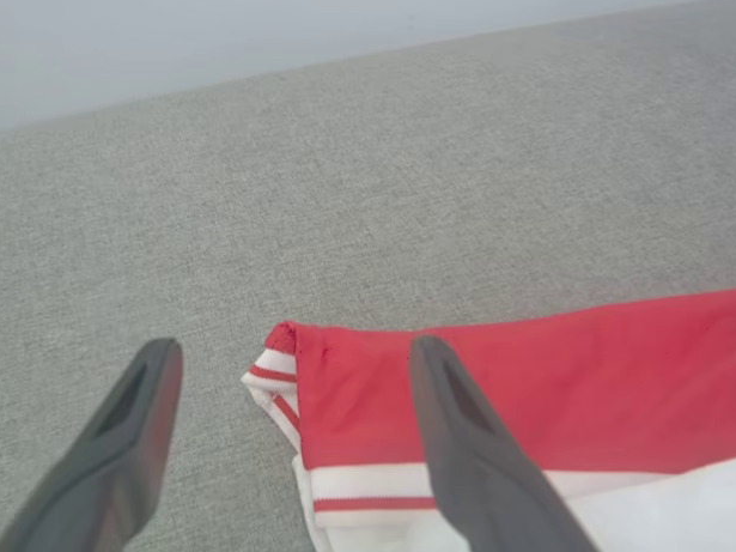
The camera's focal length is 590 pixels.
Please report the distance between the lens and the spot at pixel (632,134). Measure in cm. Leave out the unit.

36.2

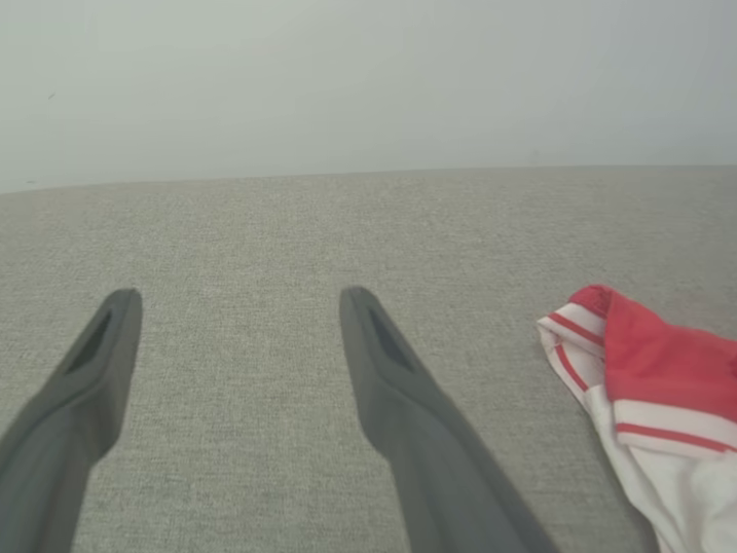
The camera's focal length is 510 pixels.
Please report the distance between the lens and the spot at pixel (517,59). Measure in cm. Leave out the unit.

59.6

